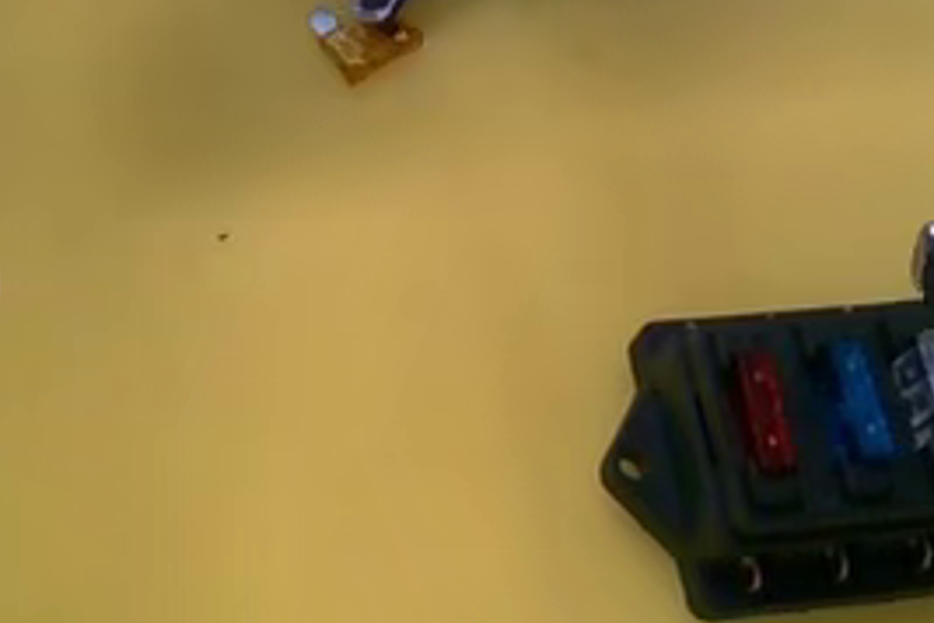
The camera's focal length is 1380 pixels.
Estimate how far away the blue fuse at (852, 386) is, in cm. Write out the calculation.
Actual size ≈ 2.0 cm
Endpoints: (838, 340), (876, 461)
Size in pixels = sqrt((876 - 838)^2 + (461 - 340)^2) = 127 px
Distance from the camera = focal length * actual size / size in pixels = 1380 * 2.0 / 127 = 21.7 cm
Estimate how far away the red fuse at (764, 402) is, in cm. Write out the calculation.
Actual size ≈ 2.0 cm
Endpoints: (758, 353), (774, 474)
Size in pixels = sqrt((774 - 758)^2 + (474 - 353)^2) = 122 px
Distance from the camera = focal length * actual size / size in pixels = 1380 * 2.0 / 122 = 22.6 cm
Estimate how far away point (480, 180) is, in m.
0.27
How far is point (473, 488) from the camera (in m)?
0.24
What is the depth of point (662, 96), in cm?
28.2
